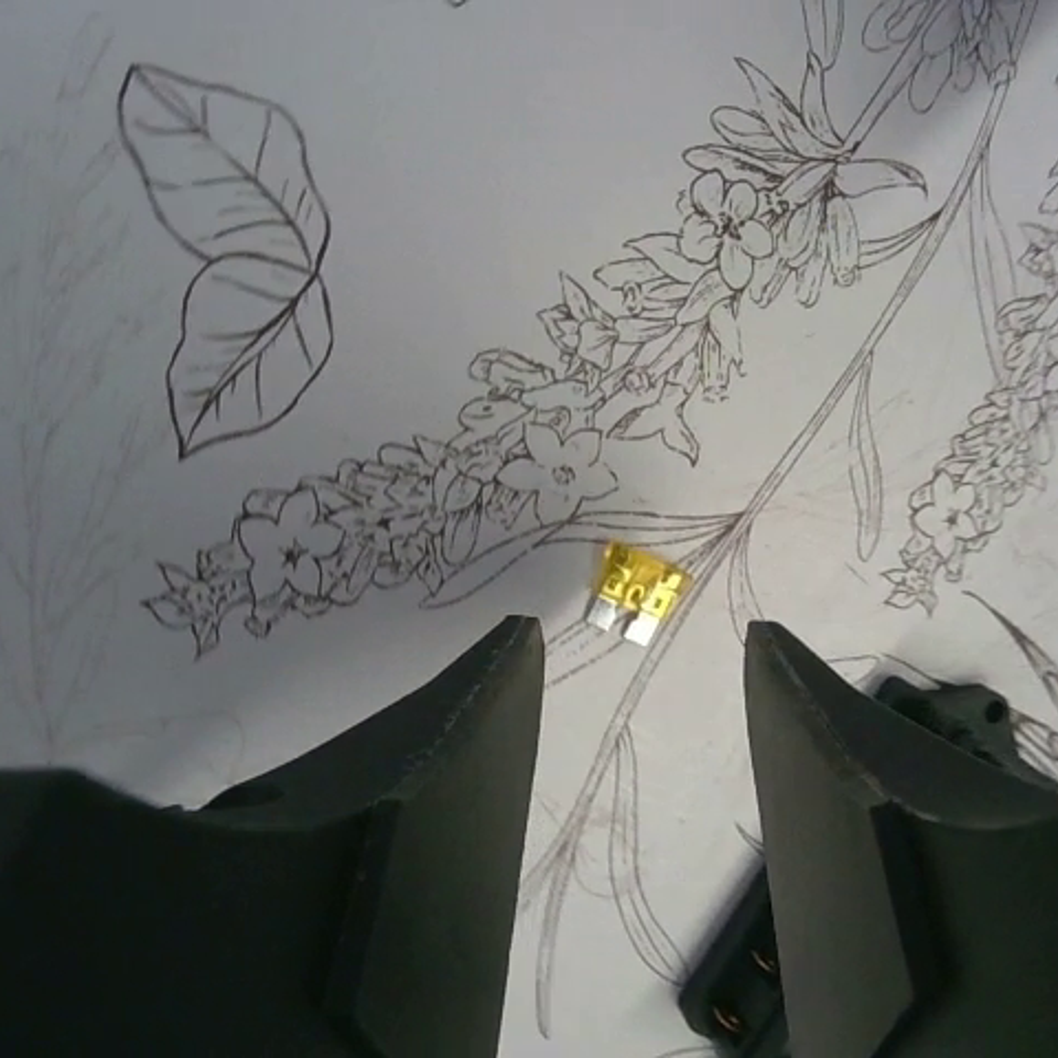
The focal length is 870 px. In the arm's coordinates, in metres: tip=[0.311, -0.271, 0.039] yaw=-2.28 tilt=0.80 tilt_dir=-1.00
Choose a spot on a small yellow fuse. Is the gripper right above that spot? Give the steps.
Small yellow fuse: pixel (642, 585)
Spot straight below the gripper: (576, 599)
Gap right in the image ≈ 0.014 m
Gap up in the image ≈ 0.002 m
Image right, in the arm's axes = (cos(yaw), sin(yaw)) = (cos(-2.28), sin(-2.28)) = (-0.651, -0.759)
Image up, in the arm's axes = (-sin(yaw), cos(yaw)) = (0.759, -0.651)
Move = gap right · image right + gap up · image up = 0.014 · (-0.651, -0.759) + 0.002 · (0.759, -0.651) = (-0.008, -0.012) m
Target = tip + move = (0.311, -0.271) + (-0.008, -0.012) = (0.303, -0.283) m
Distance to move = √((-0.008)² + (-0.012)²) = 0.014 m
Lined up (within 0.02 m)? 0.014 < 0.02, so yes
